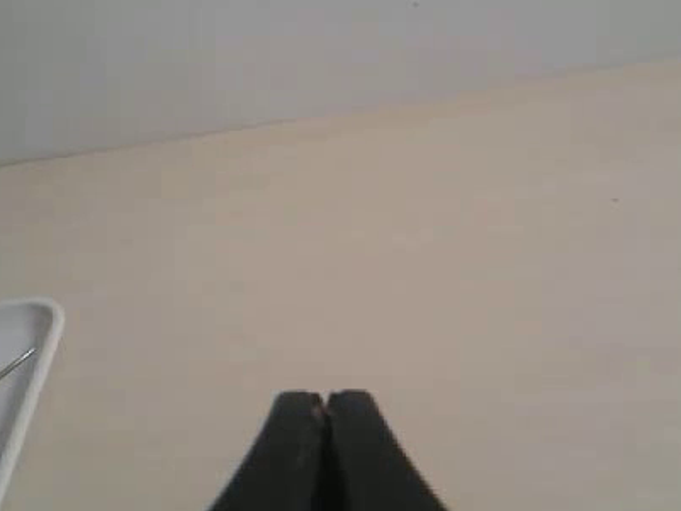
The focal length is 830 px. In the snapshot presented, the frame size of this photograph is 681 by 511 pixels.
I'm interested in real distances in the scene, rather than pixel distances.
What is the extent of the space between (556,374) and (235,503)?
0.342 metres

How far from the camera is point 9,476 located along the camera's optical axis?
15.35 inches

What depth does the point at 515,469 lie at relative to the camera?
36.2 cm

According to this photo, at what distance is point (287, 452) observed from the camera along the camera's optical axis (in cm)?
9.7

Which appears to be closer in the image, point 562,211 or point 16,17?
point 562,211

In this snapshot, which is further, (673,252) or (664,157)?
(664,157)

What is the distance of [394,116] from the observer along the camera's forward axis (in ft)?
2.246

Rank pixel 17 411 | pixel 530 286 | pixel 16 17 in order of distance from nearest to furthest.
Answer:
pixel 17 411, pixel 530 286, pixel 16 17

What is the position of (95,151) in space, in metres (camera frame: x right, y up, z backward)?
(-0.203, 0.086, -0.689)

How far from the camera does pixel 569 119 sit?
0.642 meters

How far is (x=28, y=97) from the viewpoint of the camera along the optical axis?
2.177 feet

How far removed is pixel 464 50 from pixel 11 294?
1.287 ft

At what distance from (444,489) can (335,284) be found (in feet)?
0.535

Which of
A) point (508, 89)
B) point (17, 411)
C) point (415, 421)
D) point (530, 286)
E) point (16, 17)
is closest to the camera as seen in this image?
point (415, 421)

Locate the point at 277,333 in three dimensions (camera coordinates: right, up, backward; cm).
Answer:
(-3.4, -4.2, -45.7)

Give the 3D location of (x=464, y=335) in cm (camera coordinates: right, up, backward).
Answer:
(6.4, -4.1, -43.9)

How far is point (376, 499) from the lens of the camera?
3.45 inches

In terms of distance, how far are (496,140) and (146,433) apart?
1.155ft

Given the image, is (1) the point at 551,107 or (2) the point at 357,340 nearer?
(2) the point at 357,340

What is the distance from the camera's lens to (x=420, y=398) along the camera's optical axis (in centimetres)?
40.4

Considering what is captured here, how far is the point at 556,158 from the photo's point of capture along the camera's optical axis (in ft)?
1.941

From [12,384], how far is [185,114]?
303mm

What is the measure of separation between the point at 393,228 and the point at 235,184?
14.1cm
